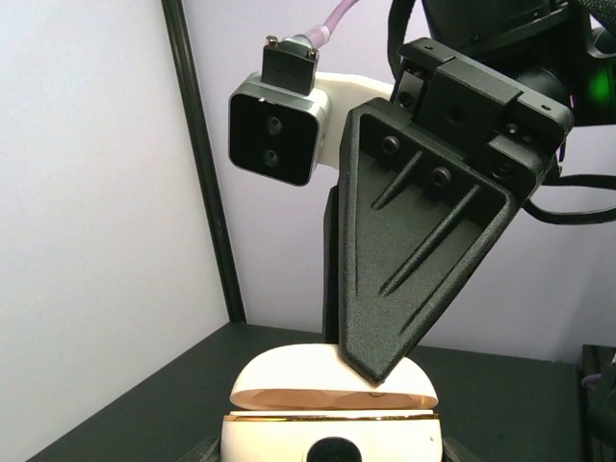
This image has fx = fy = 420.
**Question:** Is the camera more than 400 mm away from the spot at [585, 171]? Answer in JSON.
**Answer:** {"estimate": true}

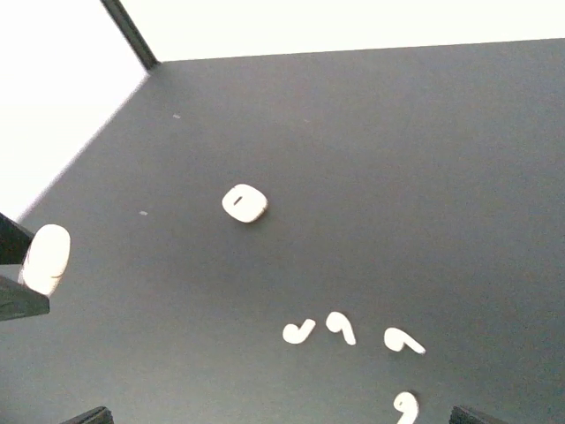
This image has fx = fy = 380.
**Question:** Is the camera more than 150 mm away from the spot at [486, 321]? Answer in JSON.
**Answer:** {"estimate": true}

